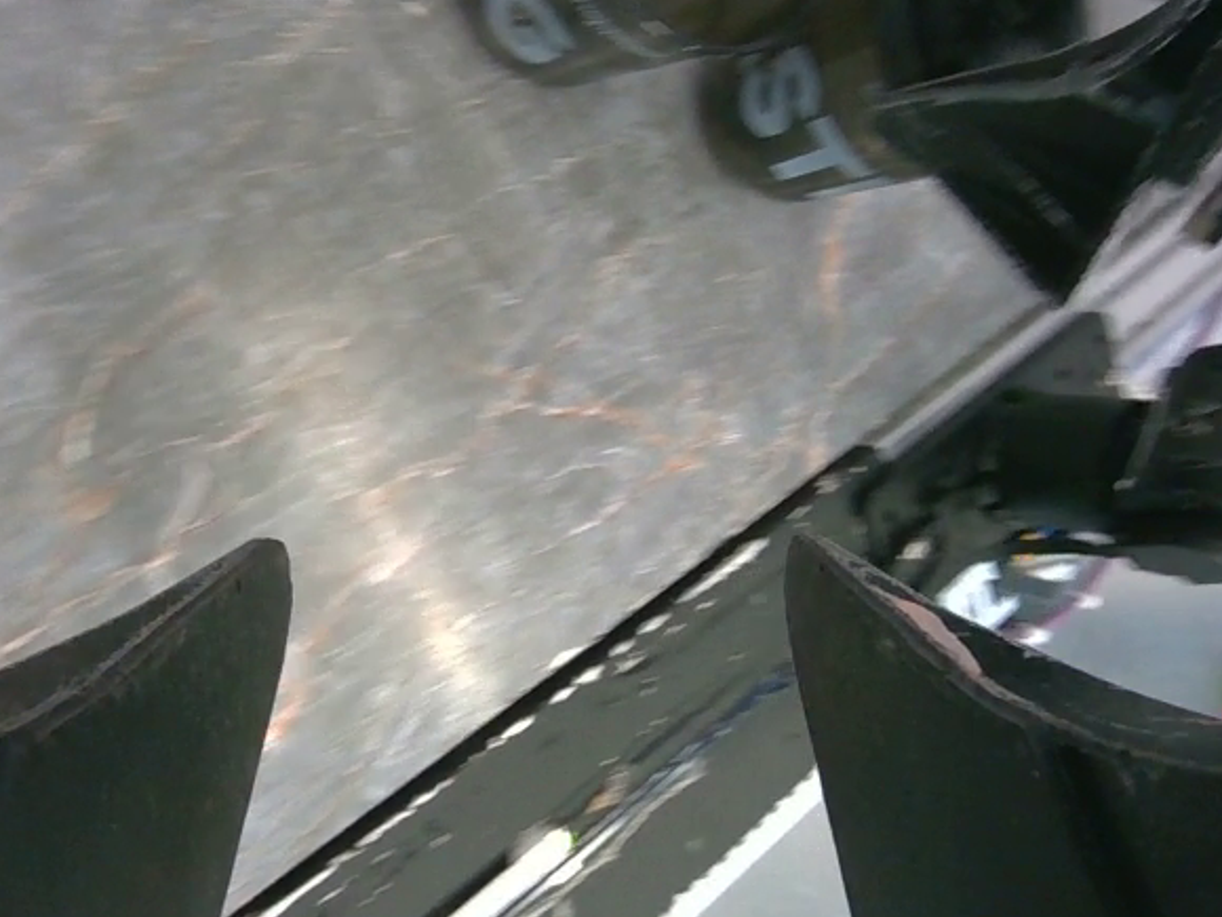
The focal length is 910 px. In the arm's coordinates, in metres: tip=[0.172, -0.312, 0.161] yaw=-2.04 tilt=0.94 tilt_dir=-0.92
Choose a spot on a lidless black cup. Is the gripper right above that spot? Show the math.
Lidless black cup: at (588, 9)
Spot straight below the gripper: (283, 478)
Offset right in the picture ≈ 0.059 m
Offset up in the picture ≈ 0.124 m
Picture right, in the arm's axes = (cos(yaw), sin(yaw)) = (cos(-2.04), sin(-2.04)) = (-0.452, -0.892)
Picture up, in the arm's axes = (-sin(yaw), cos(yaw)) = (0.892, -0.452)
Move = offset right * picture right + offset up * picture up = 0.059 * (-0.452, -0.892) + 0.124 * (0.892, -0.452) = (0.084, -0.109) m
Target = tip + move = (0.172, -0.312) + (0.084, -0.109) = (0.256, -0.421) m
Distance to move = sqrt(0.084^2 + (-0.109)^2) = 0.138 m
Lined up (within 0.02 m)? 0.138 >= 0.02, so no
